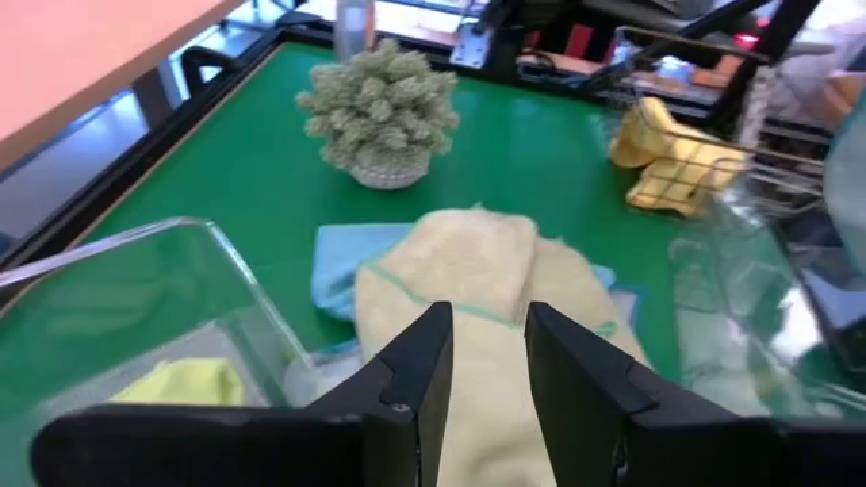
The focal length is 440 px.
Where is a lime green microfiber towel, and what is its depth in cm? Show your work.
Pixel: (191, 380)
Opposite edges: (134, 382), (241, 382)
Size in pixels = 241 - 134 = 107 px
Physical size ≈ 6.3 cm
Depth = focal length · physical size / size in pixels = 440 · 6.3 / 107 = 25.9 cm
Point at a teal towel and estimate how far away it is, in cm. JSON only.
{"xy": [349, 244], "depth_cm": 42.7}
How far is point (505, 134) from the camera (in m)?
0.613
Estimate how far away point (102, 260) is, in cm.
27.1
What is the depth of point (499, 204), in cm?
50.8
